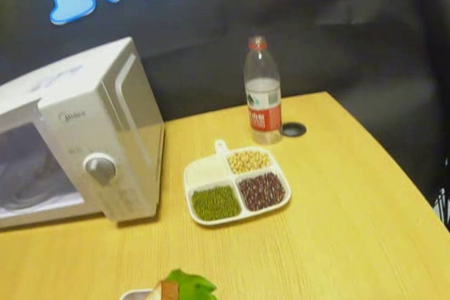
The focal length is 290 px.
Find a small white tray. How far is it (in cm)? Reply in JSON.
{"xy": [208, 172], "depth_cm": 47.9}
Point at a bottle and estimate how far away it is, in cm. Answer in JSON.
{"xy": [260, 72], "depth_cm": 41.7}
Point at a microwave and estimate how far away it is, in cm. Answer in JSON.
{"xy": [46, 154], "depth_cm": 41.0}
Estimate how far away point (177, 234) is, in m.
0.418
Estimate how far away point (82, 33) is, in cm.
53.4
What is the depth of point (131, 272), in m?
0.388
